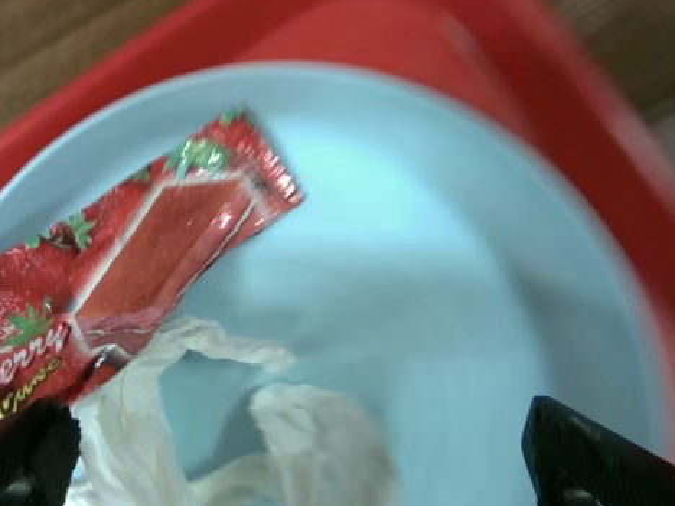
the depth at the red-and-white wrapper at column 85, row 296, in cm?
10.6 centimeters.
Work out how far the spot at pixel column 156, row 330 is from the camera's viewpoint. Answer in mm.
115 millimeters.
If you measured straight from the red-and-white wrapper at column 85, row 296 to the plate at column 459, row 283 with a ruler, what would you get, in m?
0.095 meters.
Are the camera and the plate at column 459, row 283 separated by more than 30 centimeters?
No.
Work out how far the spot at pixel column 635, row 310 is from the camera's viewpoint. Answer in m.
0.114 meters.
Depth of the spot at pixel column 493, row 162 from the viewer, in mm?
117 millimeters.
